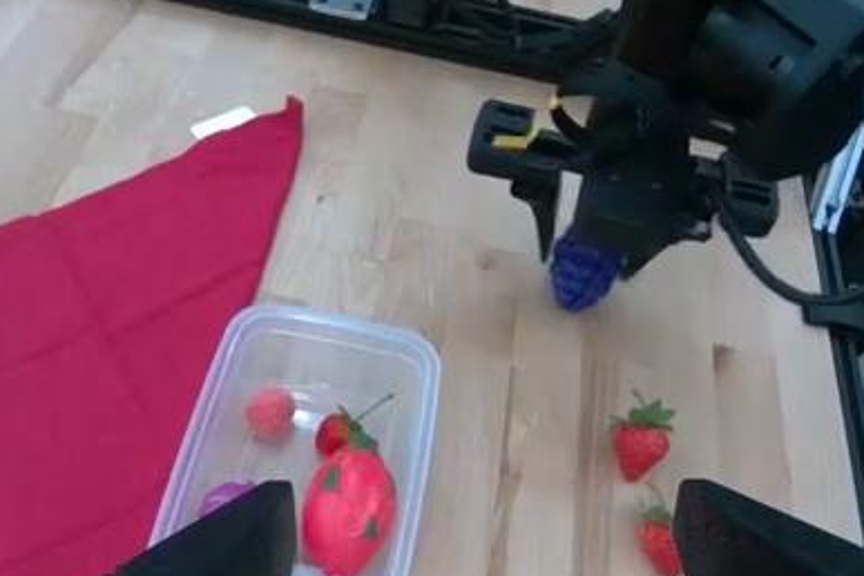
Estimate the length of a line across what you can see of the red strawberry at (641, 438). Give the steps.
Physical size ≈ 4.9 cm
Edges: (635, 482), (646, 402)
Size in the image = √((646 - 635)² + (482 - 402)²) = 81 px
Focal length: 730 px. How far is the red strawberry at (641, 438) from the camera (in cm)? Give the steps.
Depth = focal length × physical size / size in the image = 730 × 4.9 / 81 = 44.2 cm
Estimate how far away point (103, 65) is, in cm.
56.9
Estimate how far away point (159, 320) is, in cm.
45.4
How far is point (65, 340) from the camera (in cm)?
43.7
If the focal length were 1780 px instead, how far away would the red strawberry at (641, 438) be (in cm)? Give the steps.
Depth = focal length × physical size / size in the image = 1780 × 4.9 / 81 = 107.7 cm
